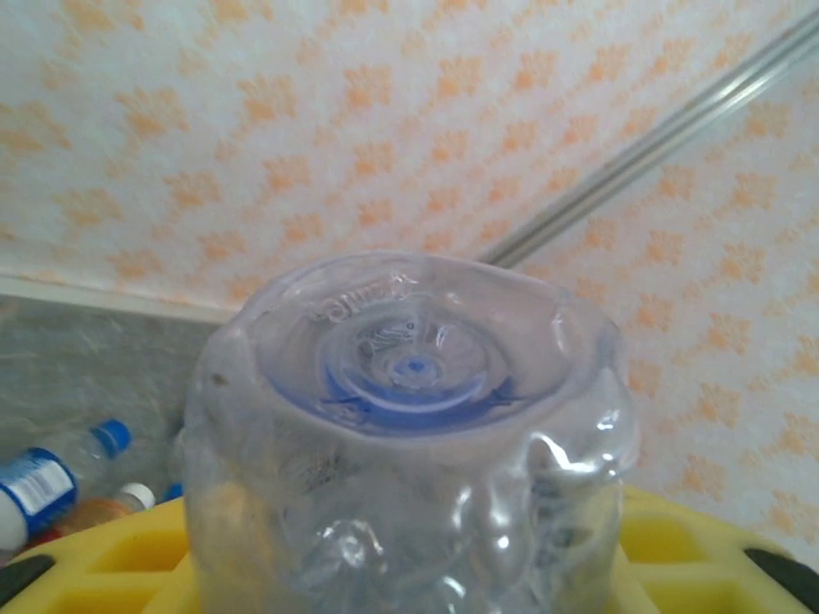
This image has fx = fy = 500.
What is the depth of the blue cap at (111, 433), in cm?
44.1
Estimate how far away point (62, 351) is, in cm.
47.6
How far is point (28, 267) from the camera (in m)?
0.497
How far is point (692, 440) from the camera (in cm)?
64.5
